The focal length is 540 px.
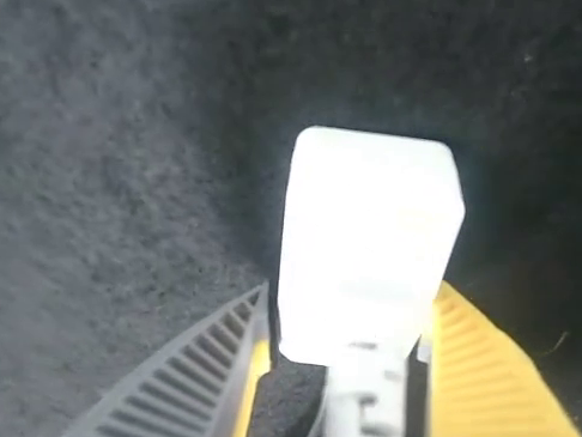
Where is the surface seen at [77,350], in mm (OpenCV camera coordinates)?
(-53, 32, 136)

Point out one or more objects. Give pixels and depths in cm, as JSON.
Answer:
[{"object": "white outlet socket", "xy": [368, 236], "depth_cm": 9.9}]

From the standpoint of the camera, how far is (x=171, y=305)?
127 mm

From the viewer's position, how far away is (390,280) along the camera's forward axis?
10.5 centimetres

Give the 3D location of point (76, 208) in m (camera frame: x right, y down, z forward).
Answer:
(-0.043, -0.002, 0.111)

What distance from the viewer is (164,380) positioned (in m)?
0.093

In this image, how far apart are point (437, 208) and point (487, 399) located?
0.105ft

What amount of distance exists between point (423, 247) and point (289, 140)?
0.032 m

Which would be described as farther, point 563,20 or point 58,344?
point 58,344

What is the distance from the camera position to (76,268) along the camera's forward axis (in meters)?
0.121

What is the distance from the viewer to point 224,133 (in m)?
0.101

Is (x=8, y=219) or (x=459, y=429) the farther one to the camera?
(x=8, y=219)

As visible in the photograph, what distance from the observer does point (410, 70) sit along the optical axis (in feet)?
0.307

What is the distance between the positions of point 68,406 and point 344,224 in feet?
0.330

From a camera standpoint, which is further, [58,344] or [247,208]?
[58,344]

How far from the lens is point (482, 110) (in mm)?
98

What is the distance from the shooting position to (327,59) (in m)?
0.093

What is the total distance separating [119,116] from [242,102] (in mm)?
23
